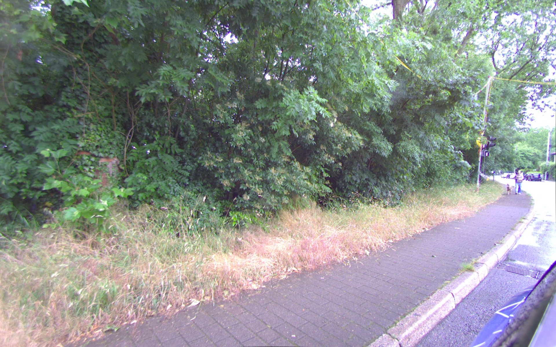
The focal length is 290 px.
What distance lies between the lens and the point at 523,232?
6.84 m

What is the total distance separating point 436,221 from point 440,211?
0.60 metres

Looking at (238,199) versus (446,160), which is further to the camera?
(446,160)

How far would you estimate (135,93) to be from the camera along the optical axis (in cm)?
356

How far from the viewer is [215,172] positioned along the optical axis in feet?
15.5

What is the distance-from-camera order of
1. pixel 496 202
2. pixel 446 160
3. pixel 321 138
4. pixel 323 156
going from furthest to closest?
pixel 496 202 > pixel 446 160 > pixel 321 138 > pixel 323 156

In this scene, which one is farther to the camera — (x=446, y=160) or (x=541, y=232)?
(x=446, y=160)

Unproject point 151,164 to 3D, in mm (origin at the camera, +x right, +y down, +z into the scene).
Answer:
(-1815, -86, 4266)

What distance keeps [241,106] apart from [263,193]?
4.88ft

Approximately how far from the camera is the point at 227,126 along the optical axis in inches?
184

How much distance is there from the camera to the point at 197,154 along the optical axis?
5.23m

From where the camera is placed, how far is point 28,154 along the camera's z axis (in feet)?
11.0

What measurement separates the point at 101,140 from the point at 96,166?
1.14 ft

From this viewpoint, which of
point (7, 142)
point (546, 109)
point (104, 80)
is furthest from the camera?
point (546, 109)

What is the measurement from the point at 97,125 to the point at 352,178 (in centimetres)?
591

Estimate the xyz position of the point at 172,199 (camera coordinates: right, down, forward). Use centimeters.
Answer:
(-149, 42, 421)

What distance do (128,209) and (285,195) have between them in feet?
9.99

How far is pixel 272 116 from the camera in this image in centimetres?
446

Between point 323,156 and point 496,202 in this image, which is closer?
point 323,156

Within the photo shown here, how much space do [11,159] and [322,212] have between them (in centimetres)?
566

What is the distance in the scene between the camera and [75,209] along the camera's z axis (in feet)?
9.89

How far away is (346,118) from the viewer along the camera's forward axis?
26.0ft

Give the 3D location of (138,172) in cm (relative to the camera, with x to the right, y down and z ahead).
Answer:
(-200, 3, 423)
